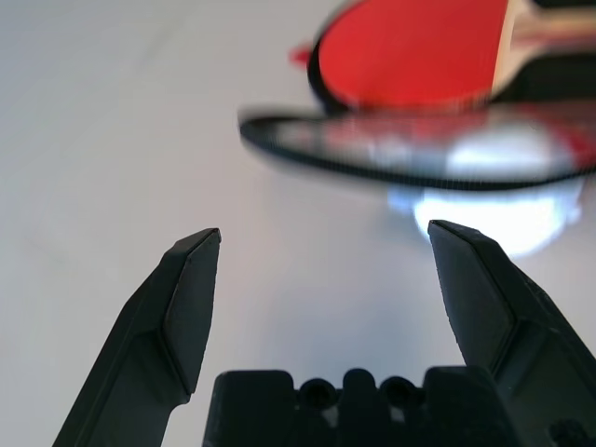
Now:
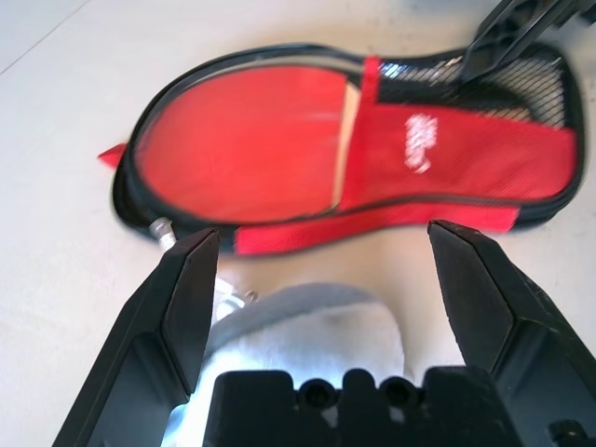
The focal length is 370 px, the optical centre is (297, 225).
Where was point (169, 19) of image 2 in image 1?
out of view
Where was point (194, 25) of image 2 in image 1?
out of view
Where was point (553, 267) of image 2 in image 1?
out of view
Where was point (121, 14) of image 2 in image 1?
out of view
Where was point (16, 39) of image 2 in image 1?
out of view
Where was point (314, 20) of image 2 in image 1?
out of view
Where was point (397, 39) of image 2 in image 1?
out of view
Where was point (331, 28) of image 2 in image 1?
out of view
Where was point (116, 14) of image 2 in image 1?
out of view
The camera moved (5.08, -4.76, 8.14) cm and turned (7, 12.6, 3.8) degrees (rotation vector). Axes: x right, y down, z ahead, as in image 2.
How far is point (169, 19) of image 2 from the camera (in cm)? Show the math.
Same point in image 1: out of view, so can't triangulate
Depth: about 36.9 cm
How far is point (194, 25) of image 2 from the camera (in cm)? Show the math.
Same point in image 1: out of view, so can't triangulate
Depth: about 35.7 cm
